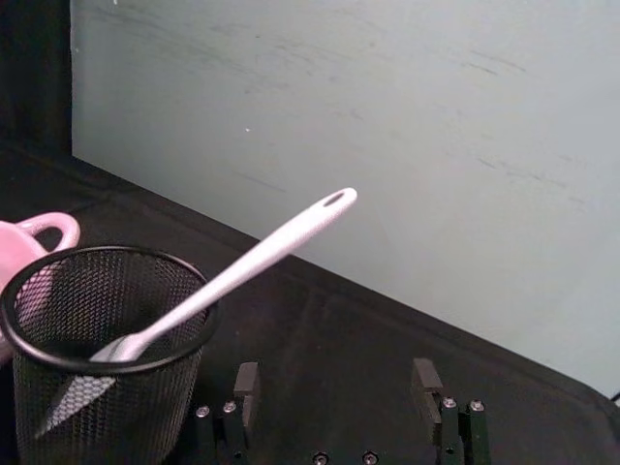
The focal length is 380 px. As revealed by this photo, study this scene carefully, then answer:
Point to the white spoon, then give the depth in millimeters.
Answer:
(242, 271), 178 millimeters

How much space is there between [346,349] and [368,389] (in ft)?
0.14

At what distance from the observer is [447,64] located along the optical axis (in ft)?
1.97

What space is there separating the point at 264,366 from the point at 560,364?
0.68 meters

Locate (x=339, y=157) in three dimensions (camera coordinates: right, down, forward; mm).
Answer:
(56, -140, 706)

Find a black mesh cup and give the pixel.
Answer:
[97, 387]

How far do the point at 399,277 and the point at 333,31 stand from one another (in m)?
0.46

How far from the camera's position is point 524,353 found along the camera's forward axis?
0.73m

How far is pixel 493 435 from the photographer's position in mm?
310

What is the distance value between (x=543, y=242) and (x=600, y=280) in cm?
11.3

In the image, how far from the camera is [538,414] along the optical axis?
0.34 m

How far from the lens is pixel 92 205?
415 millimetres

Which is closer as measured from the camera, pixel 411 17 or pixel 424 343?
pixel 424 343

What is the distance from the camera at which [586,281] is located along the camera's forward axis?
25.69 inches

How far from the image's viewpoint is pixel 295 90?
26.99 inches

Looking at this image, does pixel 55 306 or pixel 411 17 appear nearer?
pixel 55 306

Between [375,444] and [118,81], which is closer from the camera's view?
[375,444]

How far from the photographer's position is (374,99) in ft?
2.14

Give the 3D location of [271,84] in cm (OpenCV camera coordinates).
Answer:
(-6.9, -27.1, 69.5)
